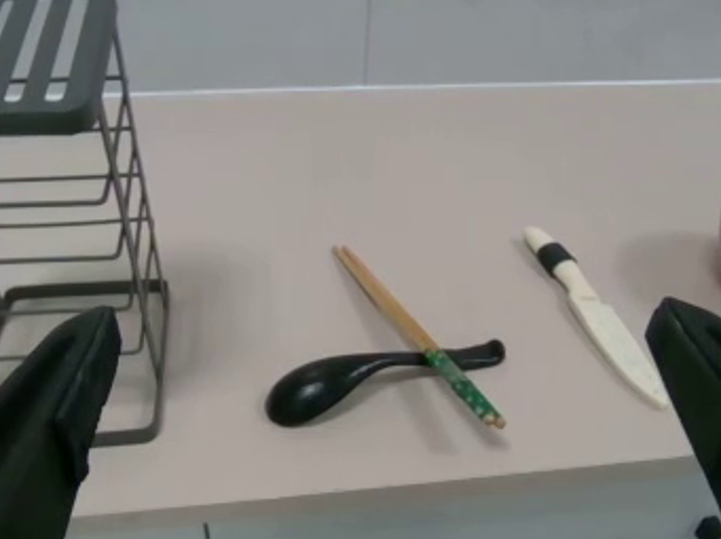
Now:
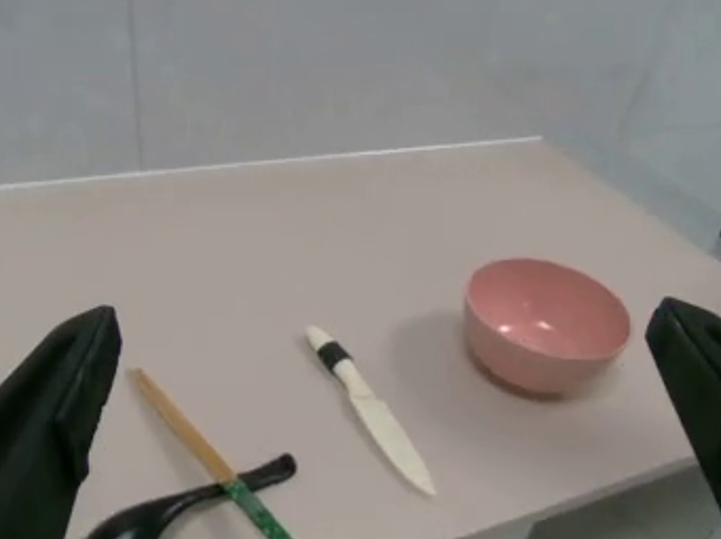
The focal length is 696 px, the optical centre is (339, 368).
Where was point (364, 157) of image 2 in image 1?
[604, 86]
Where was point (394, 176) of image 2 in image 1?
[637, 104]
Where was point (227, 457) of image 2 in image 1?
[430, 332]
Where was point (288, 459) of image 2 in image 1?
[497, 346]
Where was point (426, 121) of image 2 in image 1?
[681, 49]
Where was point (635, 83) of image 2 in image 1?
out of view
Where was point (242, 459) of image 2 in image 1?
[445, 339]
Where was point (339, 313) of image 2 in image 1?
[564, 222]
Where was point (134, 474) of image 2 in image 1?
[331, 338]
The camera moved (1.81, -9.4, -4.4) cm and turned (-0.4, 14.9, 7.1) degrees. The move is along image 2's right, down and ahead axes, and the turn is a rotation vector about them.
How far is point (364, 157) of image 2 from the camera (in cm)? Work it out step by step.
Same point in image 1: (604, 86)
Lens distortion: small
With the camera's turn undone = (604, 86) rotated by (0.4, -14.9, -7.1) degrees = (378, 78)
Shift in y = 78 - 157 = -79 px
Pixels from centre = 78 - 368 = -290 px
Depth = (focal length * move down - pixels from centre * move ahead) / shift = (696 * (-9.4) - (-290) * (-4.4)) / (-79) = (-6542.4 - 1276) / (-79) = -7818.4 / (-79) = 99.0 cm
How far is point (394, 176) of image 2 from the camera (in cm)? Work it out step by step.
Same point in image 1: (637, 104)
Lens distortion: small
With the camera's turn undone = (637, 104) rotated by (0.4, -14.9, -7.1) degrees = (409, 94)
Shift in y = 94 - 176 = -82 px
Pixels from centre = 94 - 368 = -274 px
Depth = (focal length * move down - pixels from centre * move ahead) / shift = (696 * (-9.4) - (-274) * (-4.4)) / (-82) = (-6542.4 - 1205.6) / (-82) = -7748 / (-82) = 94.5 cm
